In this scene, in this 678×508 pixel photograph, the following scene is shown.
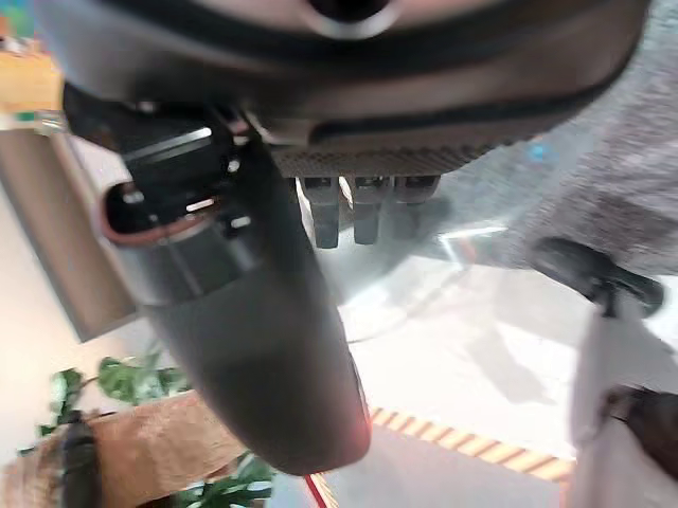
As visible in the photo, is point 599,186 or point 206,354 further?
point 599,186

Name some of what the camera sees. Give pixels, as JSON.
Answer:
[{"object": "potted plant", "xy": [138, 387]}]

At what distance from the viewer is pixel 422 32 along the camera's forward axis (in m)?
0.046

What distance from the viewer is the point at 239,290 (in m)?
0.066

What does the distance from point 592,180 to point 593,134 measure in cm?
7.2

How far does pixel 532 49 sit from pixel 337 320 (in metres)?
0.072

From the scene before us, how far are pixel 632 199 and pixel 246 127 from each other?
63.8 centimetres

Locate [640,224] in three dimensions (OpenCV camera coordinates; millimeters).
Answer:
(470, -61, 493)

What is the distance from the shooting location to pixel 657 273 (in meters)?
0.500

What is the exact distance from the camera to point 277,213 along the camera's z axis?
0.068 m

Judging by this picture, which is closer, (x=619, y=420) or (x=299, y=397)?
(x=299, y=397)

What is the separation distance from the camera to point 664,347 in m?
0.357

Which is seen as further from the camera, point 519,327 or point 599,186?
point 519,327

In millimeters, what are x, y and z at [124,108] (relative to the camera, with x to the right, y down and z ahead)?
(-37, -27, 55)

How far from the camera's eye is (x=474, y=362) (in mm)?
830

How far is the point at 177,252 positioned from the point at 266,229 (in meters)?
0.017

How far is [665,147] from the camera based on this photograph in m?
0.439

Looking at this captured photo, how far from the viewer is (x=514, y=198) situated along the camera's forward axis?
0.576m
